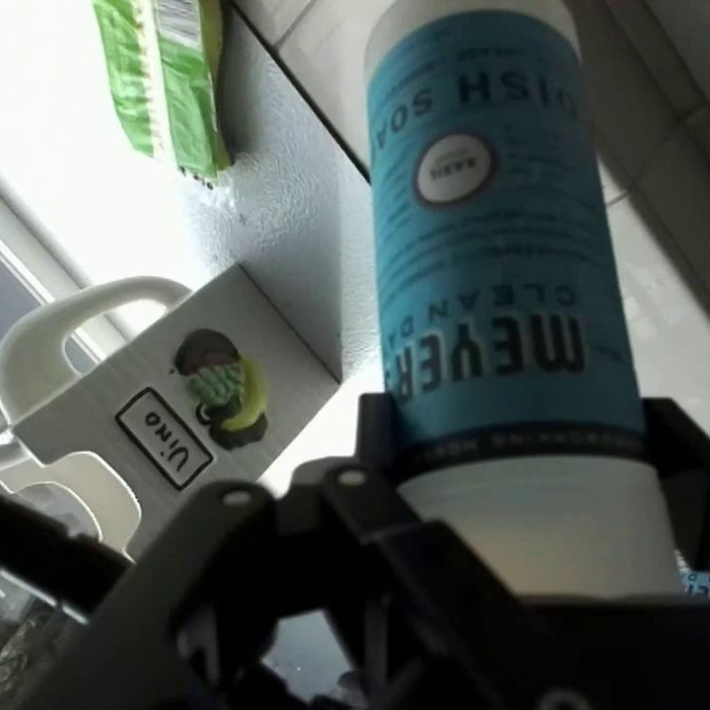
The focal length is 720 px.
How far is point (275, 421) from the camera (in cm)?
45.3
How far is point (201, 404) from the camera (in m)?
0.42
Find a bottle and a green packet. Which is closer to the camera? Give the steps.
Bottle: pixel (525, 469), depth: about 13.0 cm
Green packet: pixel (161, 33), depth: about 36.2 cm
Depths: 13.0 < 36.2
Closer: bottle
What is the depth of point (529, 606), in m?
0.09
